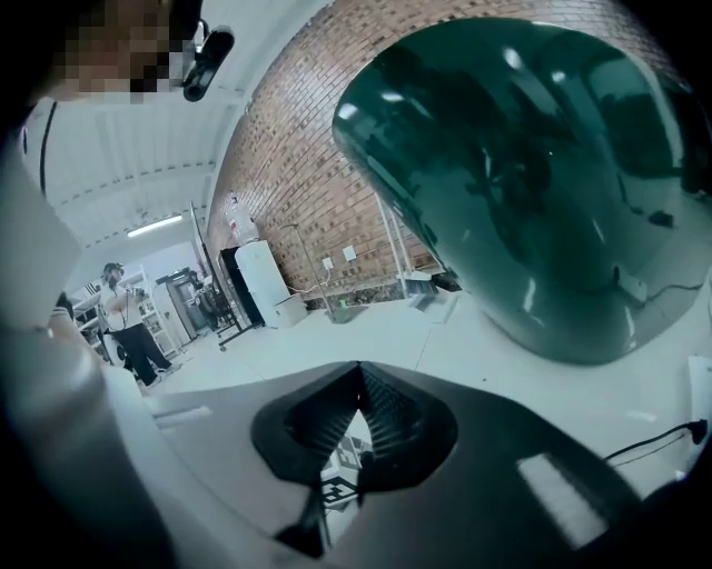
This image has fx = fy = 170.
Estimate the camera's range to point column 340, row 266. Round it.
125 cm.
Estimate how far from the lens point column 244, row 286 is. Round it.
179 cm.
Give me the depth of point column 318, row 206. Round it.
115 cm.
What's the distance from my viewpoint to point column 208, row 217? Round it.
296 cm.
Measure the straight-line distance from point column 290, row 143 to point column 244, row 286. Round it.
160 cm.
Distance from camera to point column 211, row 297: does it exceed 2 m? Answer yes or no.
Yes.
